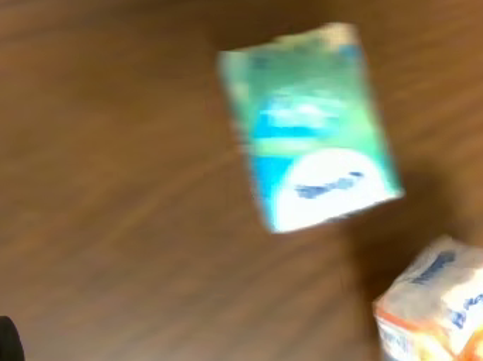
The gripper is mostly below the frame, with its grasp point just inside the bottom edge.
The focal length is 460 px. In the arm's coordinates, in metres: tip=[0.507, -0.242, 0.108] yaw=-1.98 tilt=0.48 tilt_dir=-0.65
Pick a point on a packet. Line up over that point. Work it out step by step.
Packet: at (294, 78)
Going straight down, the gripper lands at: (214, 269)
Gap right in the picture ≈ 0.028 m
Gap up in the picture ≈ 0.078 m
Picture right, in the arm's axes = (cos(yaw), sin(yaw)) = (cos(-1.98), sin(-1.98)) = (-0.398, -0.917)
Picture up, in the arm's axes = (-sin(yaw), cos(yaw)) = (0.917, -0.398)
Move = gap right · picture right + gap up · picture up = 0.028 · (-0.398, -0.917) + 0.078 · (0.917, -0.398) = (0.060, -0.057) m
Goal = tip + move = (0.507, -0.242) + (0.060, -0.057) = (0.567, -0.299) m
Length of the move = √(0.060² + (-0.057)²) = 0.083 m
Lined up to begin with (within 0.02 m)? 0.083 ≥ 0.02, so no
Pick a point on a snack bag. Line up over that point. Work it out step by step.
Snack bag: at (435, 308)
Going straight down, the gripper lands at: (214, 269)
Gap right in the picture ≈ 0.084 m
Gap up in the picture ≈ -0.010 m
Picture right, in the arm's axes = (cos(yaw), sin(yaw)) = (cos(-1.98), sin(-1.98)) = (-0.398, -0.917)
Picture up, in the arm's axes = (-sin(yaw), cos(yaw)) = (0.917, -0.398)
Move = gap right · picture right + gap up · picture up = 0.084 · (-0.398, -0.917) + (-0.010) · (0.917, -0.398) = (-0.043, -0.073) m
Goal = tip + move = (0.507, -0.242) + (-0.043, -0.073) = (0.464, -0.315) m
Length of the move = √((-0.043)² + (-0.073)²) = 0.085 m
Lined up to begin with (within 0.02 m)? 0.085 ≥ 0.02, so no
